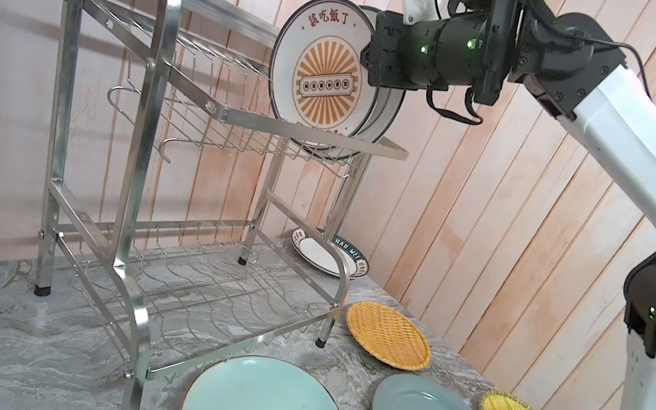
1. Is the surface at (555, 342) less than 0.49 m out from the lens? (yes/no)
no
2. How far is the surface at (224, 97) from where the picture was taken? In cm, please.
69.2 cm
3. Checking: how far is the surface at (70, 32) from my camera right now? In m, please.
0.429 m
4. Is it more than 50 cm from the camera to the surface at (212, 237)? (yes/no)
yes
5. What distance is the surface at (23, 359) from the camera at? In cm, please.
42.9 cm
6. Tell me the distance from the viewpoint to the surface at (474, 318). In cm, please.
81.7 cm
